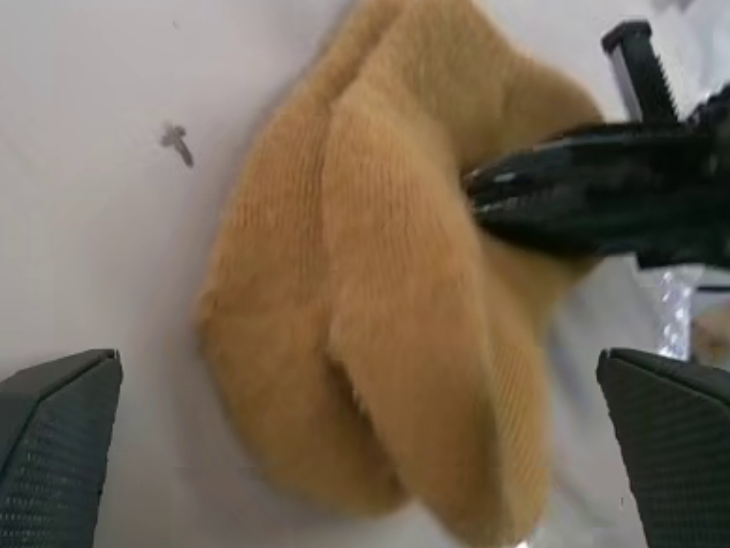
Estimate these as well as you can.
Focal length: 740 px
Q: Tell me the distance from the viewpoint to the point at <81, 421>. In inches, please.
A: 3 in
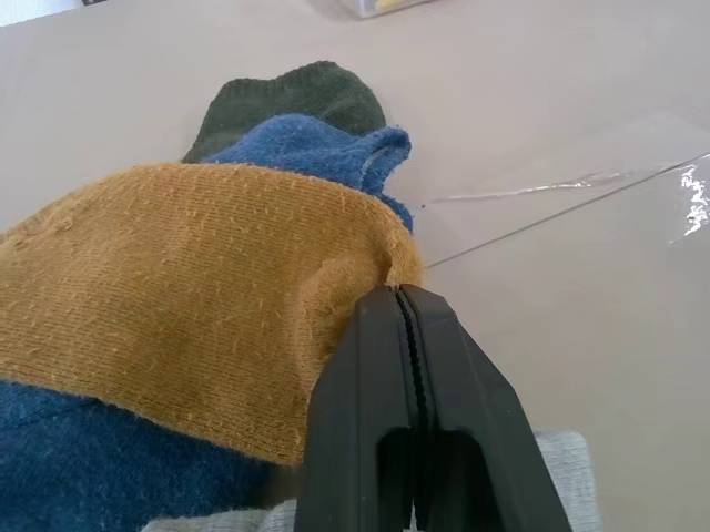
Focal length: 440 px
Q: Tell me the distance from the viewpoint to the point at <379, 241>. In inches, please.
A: 4 in
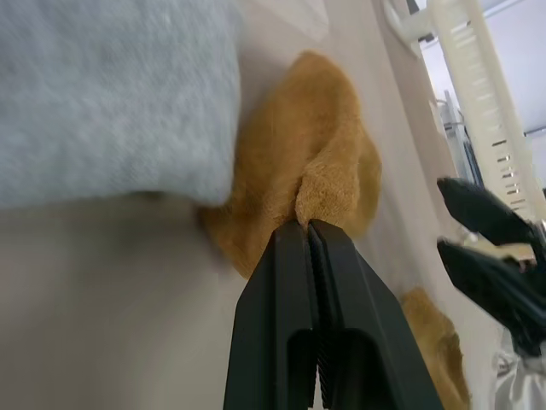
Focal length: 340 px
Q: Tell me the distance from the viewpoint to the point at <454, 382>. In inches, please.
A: 9 in
